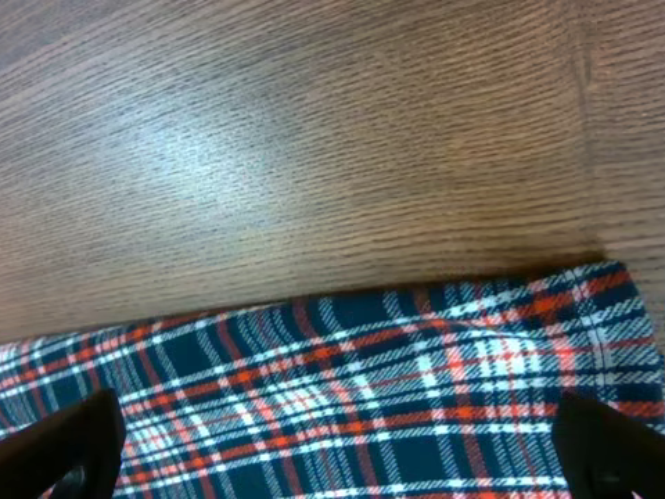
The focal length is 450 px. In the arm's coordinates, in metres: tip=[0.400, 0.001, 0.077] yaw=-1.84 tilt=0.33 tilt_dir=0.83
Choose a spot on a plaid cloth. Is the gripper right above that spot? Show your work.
Plaid cloth: at (370, 394)
Going straight down, the gripper lands at: (410, 291)
Error right in the image ≈ -0.016 m
Error up in the image ≈ -0.049 m
Image right, in the arm's axes = (cos(yaw), sin(yaw)) = (cos(-1.84), sin(-1.84)) = (-0.266, -0.964)
Image up, in the arm's axes = (-sin(yaw), cos(yaw)) = (0.964, -0.266)
Move = error right × image right + error up × image up = -0.016 × (-0.266, -0.964) + (-0.049) × (0.964, -0.266) = (-0.043, 0.028) m
New position = tip + move = (0.400, 0.001) + (-0.043, 0.028) = (0.357, 0.029) m
Length of the move = √((-0.043)² + 0.028²) = 0.051 m
Lined up (within 0.02 m)? 0.051 ≥ 0.02, so no
